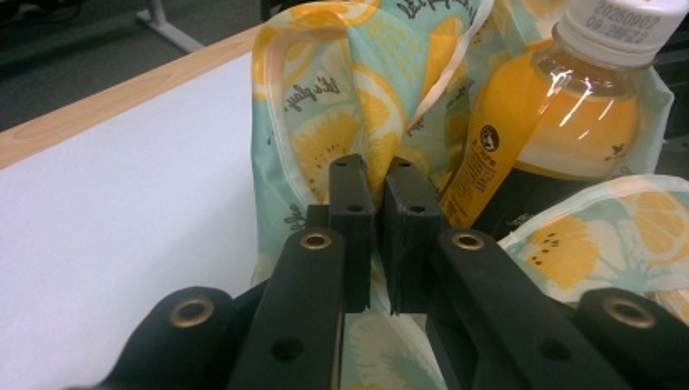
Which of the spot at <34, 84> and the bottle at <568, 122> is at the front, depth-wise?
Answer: the bottle at <568, 122>
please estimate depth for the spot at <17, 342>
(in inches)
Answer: approx. 7.2 inches
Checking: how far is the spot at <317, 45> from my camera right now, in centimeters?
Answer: approx. 11.6 centimeters
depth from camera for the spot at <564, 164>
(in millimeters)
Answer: approx. 128 millimeters
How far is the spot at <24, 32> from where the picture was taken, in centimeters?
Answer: approx. 148.8 centimeters
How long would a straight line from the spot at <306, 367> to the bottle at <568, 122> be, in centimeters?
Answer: approx. 11.9 centimeters
